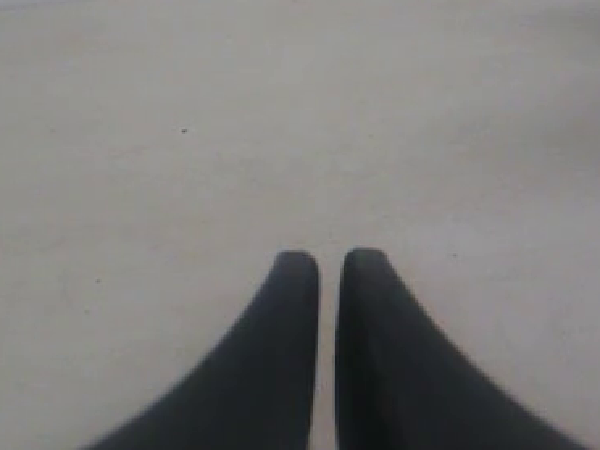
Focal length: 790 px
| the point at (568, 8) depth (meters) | 0.572 |
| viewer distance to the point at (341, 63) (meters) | 0.530 |
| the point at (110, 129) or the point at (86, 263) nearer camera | point at (86, 263) |
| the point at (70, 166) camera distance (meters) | 0.458 |
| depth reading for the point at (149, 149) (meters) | 0.465 |
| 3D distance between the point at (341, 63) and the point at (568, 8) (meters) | 0.185 |
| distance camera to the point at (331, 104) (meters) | 0.491 |
